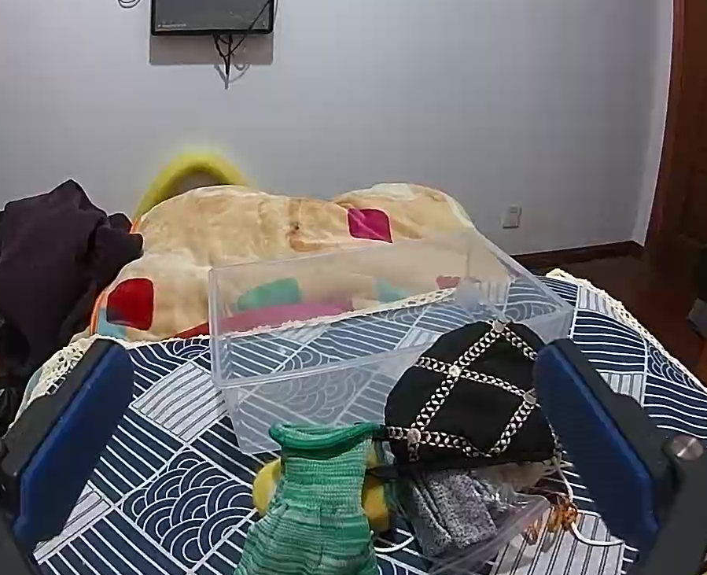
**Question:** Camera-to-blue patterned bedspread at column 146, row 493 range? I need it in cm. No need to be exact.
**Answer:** About 28 cm

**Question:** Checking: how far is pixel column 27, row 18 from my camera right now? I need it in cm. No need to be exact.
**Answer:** About 115 cm

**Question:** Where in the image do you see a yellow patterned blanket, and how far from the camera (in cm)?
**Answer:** column 288, row 226, 87 cm

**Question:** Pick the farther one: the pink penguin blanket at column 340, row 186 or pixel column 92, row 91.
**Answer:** I'd need a view that shows the pink penguin blanket, and this one doesn't.

